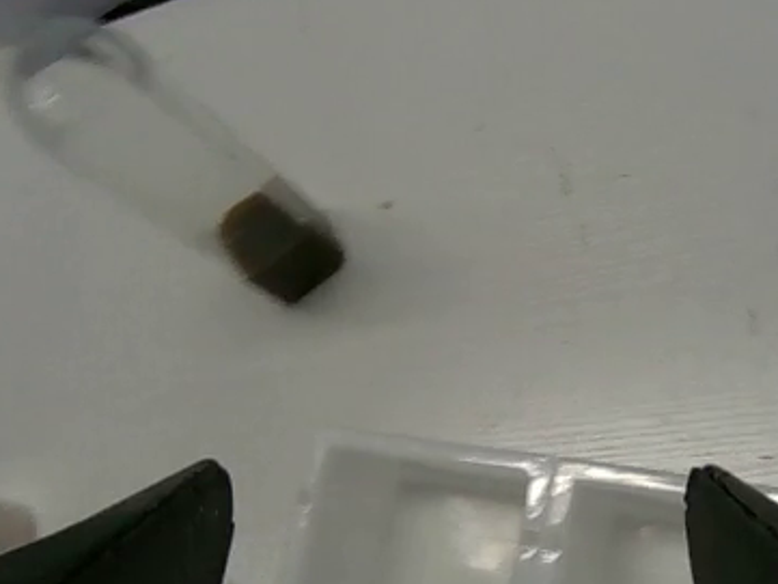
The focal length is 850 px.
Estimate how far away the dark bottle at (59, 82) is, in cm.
34.5
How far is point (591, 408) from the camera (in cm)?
43.6
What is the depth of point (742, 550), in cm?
11.6
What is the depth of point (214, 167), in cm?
40.6
